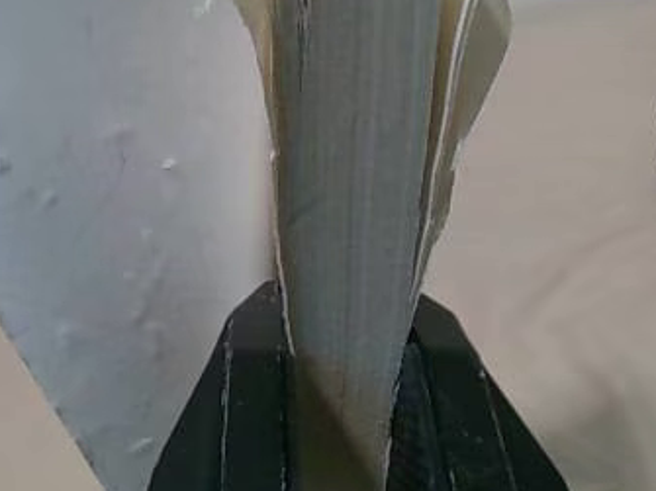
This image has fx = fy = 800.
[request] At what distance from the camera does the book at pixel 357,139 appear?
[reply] around 7.4 cm
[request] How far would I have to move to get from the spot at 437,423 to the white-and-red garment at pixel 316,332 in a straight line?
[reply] No white-and-red garment in view, so I can't say.
